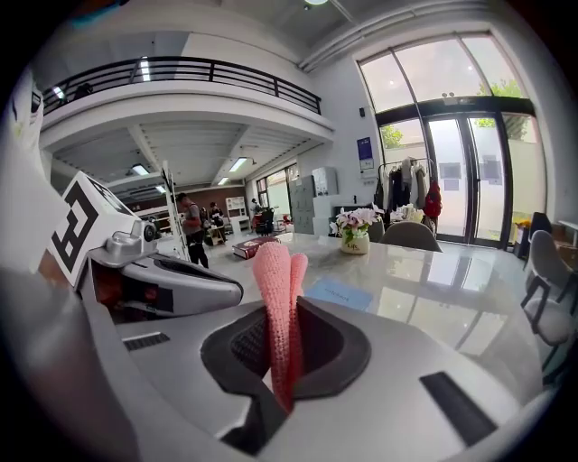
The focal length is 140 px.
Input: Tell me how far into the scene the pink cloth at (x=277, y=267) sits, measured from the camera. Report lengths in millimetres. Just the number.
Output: 97
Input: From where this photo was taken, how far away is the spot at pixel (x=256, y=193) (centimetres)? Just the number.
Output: 519.4
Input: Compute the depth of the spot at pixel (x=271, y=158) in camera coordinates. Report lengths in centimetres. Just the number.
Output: 444.3
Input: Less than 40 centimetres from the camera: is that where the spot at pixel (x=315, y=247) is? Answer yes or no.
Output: no
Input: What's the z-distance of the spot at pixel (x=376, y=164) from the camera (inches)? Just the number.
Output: 94.3
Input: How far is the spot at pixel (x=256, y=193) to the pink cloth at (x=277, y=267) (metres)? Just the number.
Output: 5.469
